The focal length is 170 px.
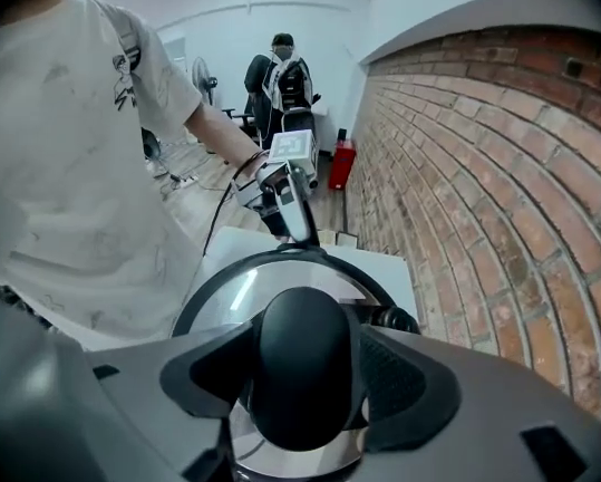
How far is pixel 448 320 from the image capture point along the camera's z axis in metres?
0.279

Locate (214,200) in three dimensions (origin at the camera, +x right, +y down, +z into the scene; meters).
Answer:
(-0.931, -0.443, 1.711)

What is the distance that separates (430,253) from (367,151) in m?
1.118

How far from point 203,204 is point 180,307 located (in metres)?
1.595

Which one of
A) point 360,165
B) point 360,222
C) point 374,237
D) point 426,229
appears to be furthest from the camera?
point 360,165

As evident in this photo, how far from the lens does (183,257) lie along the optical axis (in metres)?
0.384

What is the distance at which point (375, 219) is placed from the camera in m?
0.855

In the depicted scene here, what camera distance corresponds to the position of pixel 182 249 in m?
0.382

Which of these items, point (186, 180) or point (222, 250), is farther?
point (186, 180)

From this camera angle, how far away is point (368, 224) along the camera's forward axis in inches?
37.34

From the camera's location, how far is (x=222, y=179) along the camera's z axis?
1973mm

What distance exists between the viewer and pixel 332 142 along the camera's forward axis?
91.95 inches

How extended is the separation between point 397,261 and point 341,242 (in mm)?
460

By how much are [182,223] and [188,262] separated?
1.400 meters

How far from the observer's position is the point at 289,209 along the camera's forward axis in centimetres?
23.6

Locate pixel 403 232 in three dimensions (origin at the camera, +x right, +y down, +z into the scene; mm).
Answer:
(378, -33, 565)

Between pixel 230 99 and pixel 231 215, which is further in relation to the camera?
pixel 230 99
